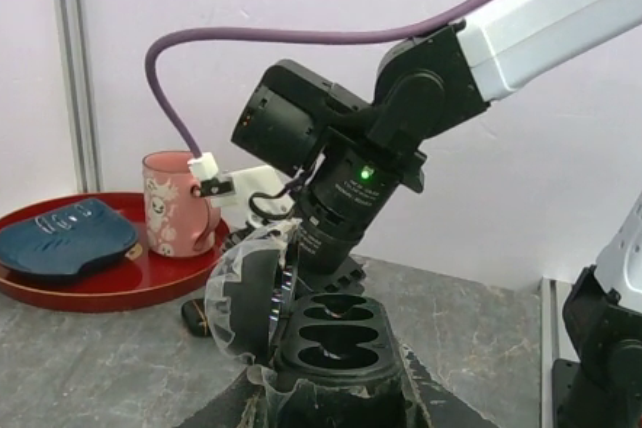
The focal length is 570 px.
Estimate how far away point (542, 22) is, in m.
0.34
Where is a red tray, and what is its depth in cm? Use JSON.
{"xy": [145, 279], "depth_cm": 67.8}
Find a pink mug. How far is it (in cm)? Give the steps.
Pixel: (182, 221)
Opposite edges: (178, 152), (185, 256)
Size in pixels = √((185 - 178)² + (256 - 152)²) = 104 px
Physical size ≈ 13.2 cm
Distance from the camera = focal length × physical size / size in pixels = 570 × 13.2 / 104 = 72.3 cm
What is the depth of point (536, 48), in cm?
35.0
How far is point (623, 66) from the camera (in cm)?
65.5
